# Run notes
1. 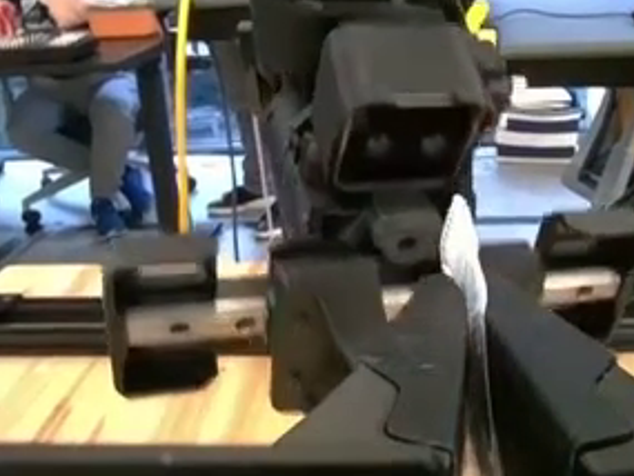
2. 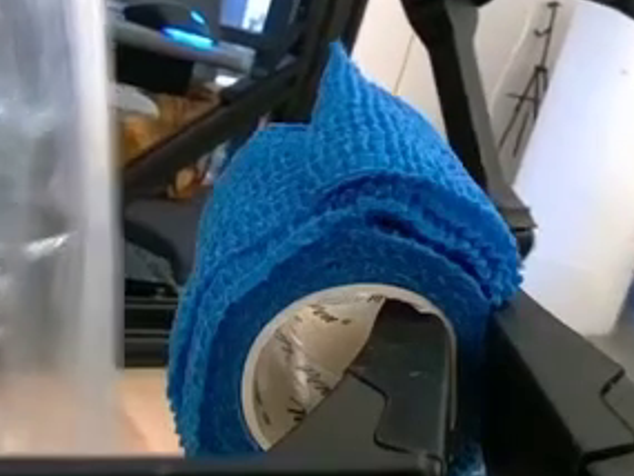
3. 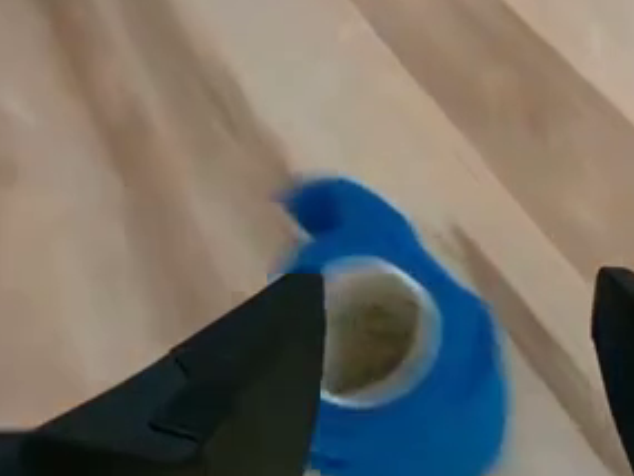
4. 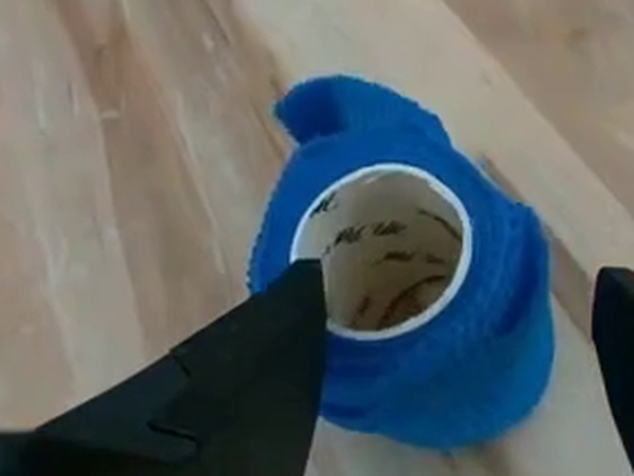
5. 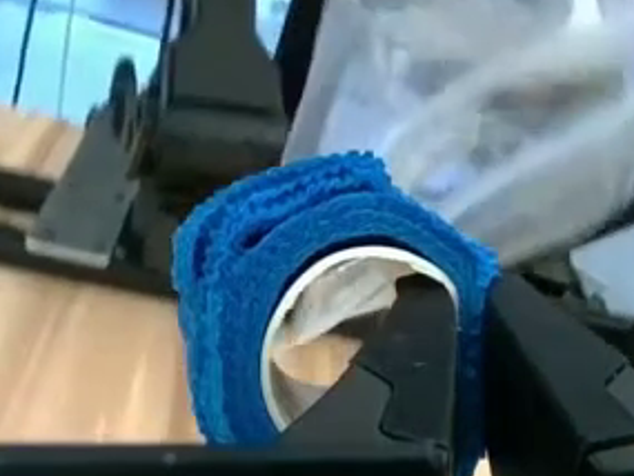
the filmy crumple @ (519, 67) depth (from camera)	12 cm
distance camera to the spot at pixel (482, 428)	9 cm
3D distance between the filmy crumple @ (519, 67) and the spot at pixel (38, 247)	40 cm
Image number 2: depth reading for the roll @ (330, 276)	10 cm
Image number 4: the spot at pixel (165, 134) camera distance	21 cm
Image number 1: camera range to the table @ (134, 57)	181 cm
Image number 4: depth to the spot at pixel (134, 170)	20 cm
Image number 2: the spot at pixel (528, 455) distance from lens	7 cm
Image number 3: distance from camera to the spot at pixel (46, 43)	30 cm
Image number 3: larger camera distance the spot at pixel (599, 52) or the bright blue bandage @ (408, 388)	the spot at pixel (599, 52)
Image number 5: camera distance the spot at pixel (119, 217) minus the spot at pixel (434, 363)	43 cm
